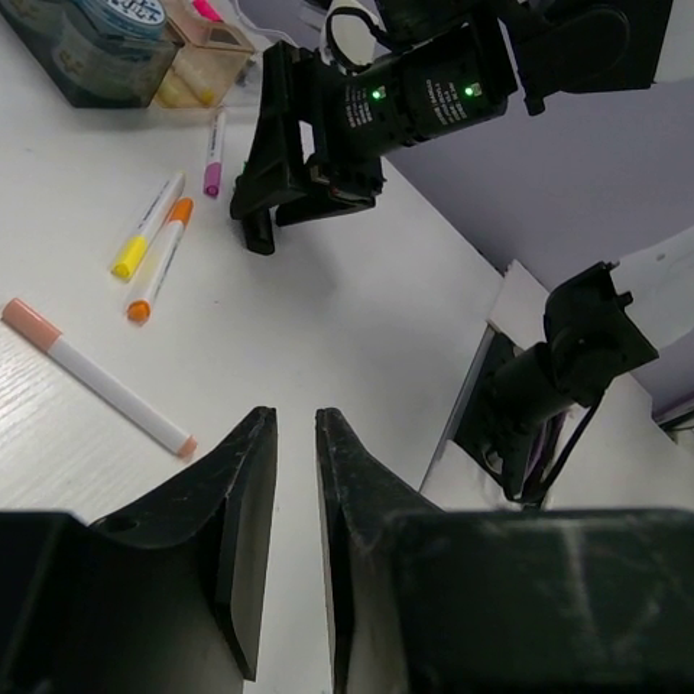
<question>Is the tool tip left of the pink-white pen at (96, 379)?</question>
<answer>No</answer>
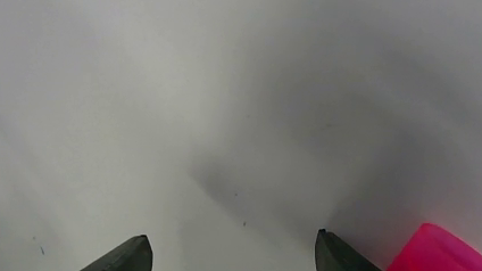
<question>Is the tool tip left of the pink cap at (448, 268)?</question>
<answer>Yes</answer>
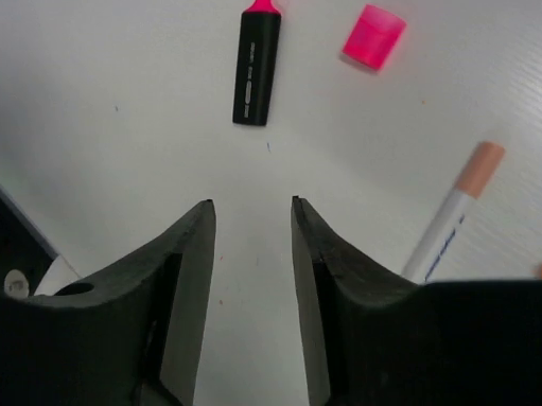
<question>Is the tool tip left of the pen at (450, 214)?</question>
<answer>Yes</answer>
